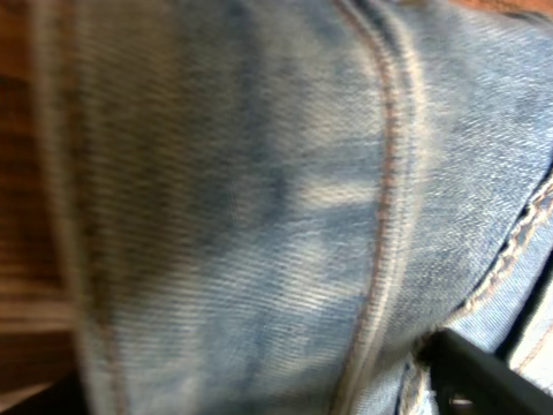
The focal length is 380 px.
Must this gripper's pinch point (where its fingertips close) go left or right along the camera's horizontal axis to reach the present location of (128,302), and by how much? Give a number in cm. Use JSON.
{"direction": "left", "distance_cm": 3.1}

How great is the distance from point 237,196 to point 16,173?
0.146ft

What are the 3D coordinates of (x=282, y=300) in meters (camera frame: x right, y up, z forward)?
(0.001, -0.019, 0.077)

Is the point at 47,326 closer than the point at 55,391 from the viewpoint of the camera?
No

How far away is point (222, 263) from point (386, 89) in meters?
0.046

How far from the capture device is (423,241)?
3.39 inches

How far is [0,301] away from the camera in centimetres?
8.2

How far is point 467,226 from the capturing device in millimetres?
92

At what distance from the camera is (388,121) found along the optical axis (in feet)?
0.237

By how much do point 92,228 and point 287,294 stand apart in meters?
0.038

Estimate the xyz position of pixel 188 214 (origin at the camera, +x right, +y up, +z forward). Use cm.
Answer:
(-1.5, -0.1, 6.6)

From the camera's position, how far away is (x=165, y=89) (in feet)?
0.201

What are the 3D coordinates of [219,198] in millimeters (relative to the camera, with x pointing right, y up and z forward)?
(-10, 2, 67)

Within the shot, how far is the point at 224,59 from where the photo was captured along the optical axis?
6.4 centimetres

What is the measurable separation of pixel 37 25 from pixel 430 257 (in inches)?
3.71

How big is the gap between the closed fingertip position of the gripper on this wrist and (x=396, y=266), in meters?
0.032

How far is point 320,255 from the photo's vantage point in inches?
3.02

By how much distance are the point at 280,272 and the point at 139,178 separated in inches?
1.24

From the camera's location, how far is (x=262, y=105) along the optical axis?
0.066 m

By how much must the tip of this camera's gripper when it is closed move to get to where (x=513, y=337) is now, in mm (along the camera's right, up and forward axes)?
(86, -16, 42)

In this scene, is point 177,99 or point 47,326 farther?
point 47,326

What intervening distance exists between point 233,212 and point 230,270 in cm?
1.1

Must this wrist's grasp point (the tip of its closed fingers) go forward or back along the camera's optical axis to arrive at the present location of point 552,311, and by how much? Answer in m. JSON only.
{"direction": "forward", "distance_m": 0.058}

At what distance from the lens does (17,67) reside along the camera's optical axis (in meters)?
0.071

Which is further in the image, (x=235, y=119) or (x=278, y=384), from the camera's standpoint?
(x=278, y=384)
